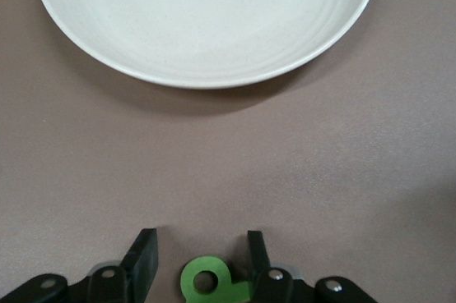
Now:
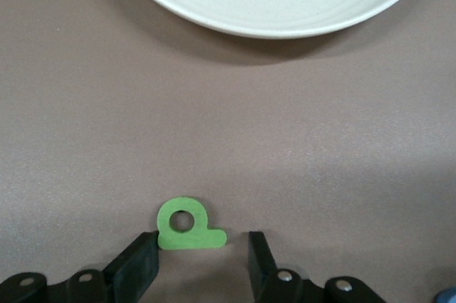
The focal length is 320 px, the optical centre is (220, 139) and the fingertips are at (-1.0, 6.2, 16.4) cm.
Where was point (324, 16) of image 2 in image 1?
[291, 49]
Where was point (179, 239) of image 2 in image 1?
[207, 301]
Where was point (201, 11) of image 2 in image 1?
[175, 73]
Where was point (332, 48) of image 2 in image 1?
[306, 76]
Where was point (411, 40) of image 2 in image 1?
[376, 52]
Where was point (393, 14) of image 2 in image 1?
[354, 32]
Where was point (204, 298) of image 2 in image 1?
out of view
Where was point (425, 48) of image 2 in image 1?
[390, 56]
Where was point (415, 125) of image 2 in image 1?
[402, 129]
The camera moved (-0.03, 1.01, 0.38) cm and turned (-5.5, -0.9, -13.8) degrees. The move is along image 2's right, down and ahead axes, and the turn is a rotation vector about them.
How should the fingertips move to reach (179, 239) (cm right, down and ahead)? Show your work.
In image 1: (207, 301)
Lens distortion: small
With the camera's turn undone = (207, 301) rotated by (5.5, 0.9, 13.8) degrees = (179, 257)
Disparity in y = 257 − 239 = 18 px
Pixels from centre = 257 − 139 = 118 px
Depth = (focal length × move down − pixels from centre × move ahead) ÷ disparity = (320 × 1.01 − 118 × 0.38) ÷ 18 = (323.2 − 44.84) ÷ 18 = 278.36 ÷ 18 = 15.5 cm
Right of the camera = (x − centre x) × depth ÷ focal length = (179 − 220) × 15.5 ÷ 320 = -2.0 cm
Down from the camera = (y − centre y) × depth ÷ focal length = (239 − 139) × 15.5 ÷ 320 = 4.8 cm
From the fingertips = (right, down, depth) − fingertips = (-2.0, 4.8, 15.5) − (-1.0, 6.2, 16.4) = (-1.0, -1.4, -0.9) cm
Between the fingers? maybe
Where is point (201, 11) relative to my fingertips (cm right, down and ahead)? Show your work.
In image 1: (175, 73)
Lens distortion: small
With the camera's turn undone = (175, 73) rotated by (5.5, 0.9, 13.8) degrees = (200, 32)
Disparity in y = 32 − 11 = 21 px
Pixels from centre = 32 − 139 = -107 px
Depth = (focal length × move down − pixels from centre × move ahead) ÷ disparity = (320 × 1.01 − (-107) × 0.38) ÷ 21 = (323.2 − (-40.66)) ÷ 21 = 363.86 ÷ 21 = 17.3 cm
Right of the camera = (x − centre x) × depth ÷ focal length = (201 − 220) × 17.3 ÷ 320 = -1.0 cm
Down from the camera = (y − centre y) × depth ÷ focal length = (11 − 139) × 17.3 ÷ 320 = -6.9 cm
From the fingertips = (right, down, depth) − fingertips = (-1.0, -6.9, 17.3) − (-1.0, 6.2, 16.4) = (0.0, -13.1, 0.9) cm
Between the fingers? no
